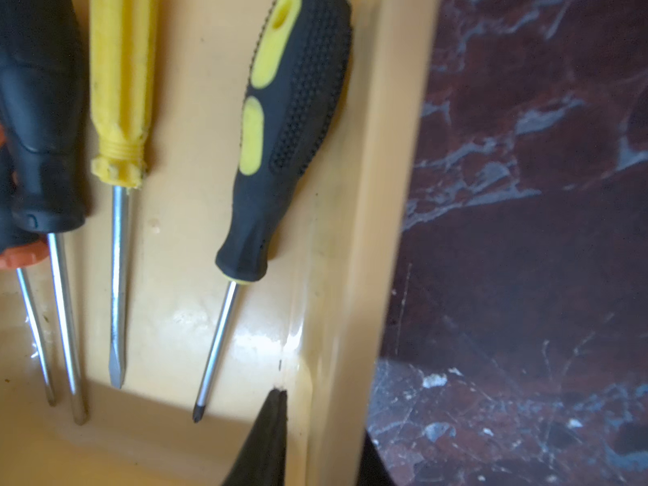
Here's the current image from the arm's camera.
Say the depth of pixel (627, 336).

10.1 cm

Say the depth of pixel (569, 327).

10.2 cm

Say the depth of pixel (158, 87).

9.4 cm

